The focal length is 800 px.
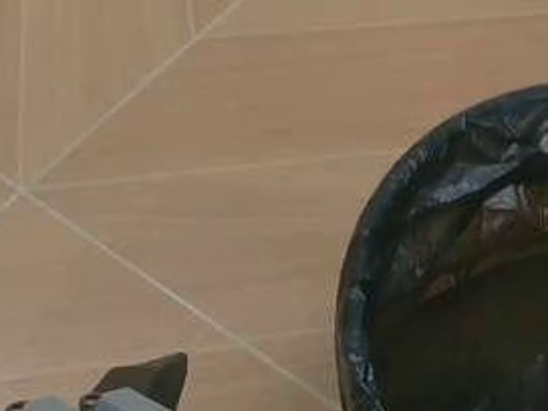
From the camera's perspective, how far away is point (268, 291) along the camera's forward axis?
572 mm

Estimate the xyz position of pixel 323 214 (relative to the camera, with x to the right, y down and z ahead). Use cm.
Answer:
(3.9, 0.6, 60.9)

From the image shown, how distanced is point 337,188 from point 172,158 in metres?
0.133

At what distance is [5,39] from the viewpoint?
70.4cm

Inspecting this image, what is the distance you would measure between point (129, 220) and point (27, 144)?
0.113 meters

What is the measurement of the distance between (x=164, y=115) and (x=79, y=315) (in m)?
0.186

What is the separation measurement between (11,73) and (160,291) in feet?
0.816

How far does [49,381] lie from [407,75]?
38.3 cm

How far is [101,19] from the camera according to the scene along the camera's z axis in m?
0.722

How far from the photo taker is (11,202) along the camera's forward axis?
61.0cm

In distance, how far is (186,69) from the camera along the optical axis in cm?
68.9

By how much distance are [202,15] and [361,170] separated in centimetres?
21.9

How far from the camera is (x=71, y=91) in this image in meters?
0.672

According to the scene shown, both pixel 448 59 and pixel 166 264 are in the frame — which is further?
pixel 448 59

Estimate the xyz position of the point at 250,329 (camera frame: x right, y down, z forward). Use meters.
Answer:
(-0.015, 0.085, 0.555)

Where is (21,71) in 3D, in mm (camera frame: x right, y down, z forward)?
(-213, -114, 684)

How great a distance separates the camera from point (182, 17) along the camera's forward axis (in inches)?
28.50

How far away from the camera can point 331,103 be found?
67.0cm

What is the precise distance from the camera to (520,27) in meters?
0.723
